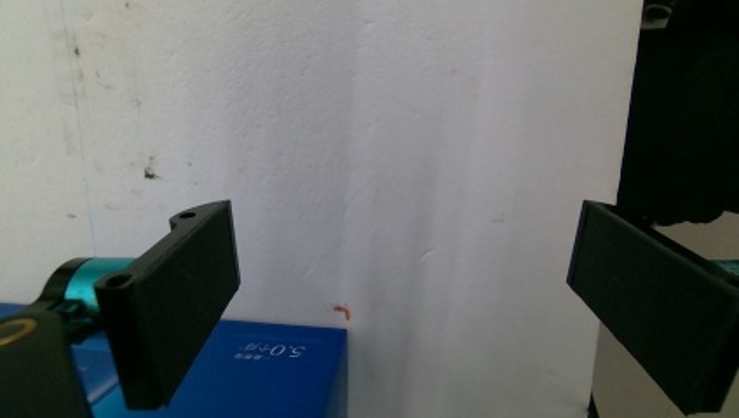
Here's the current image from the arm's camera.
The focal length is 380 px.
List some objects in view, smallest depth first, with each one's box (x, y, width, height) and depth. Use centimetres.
1. blue box: [73, 320, 274, 98]; 18.2 cm
2. black fabric: [619, 2, 120, 223]; 28.7 cm

